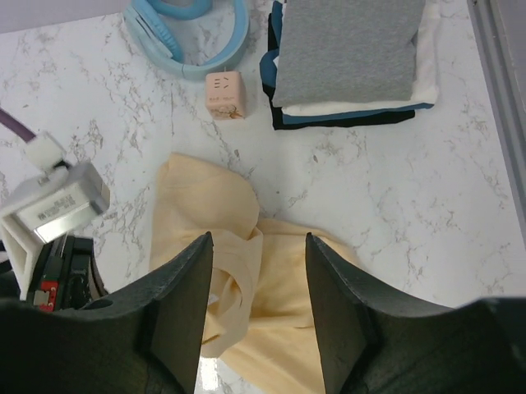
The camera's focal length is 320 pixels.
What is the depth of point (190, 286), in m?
0.104
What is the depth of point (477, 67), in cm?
50.5
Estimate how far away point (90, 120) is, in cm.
58.5
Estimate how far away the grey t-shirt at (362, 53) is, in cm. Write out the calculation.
Actual size ≈ 18.2 cm
Opposite edges: (279, 53), (415, 53)
Size in the image = 415 - 279 = 136 px
Depth = focal length · actual size / size in the image = 320 · 18.2 / 136 = 42.8 cm
